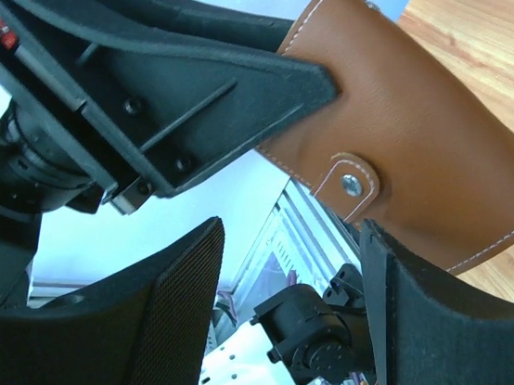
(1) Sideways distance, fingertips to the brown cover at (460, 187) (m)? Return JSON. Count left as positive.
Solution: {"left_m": -0.057}
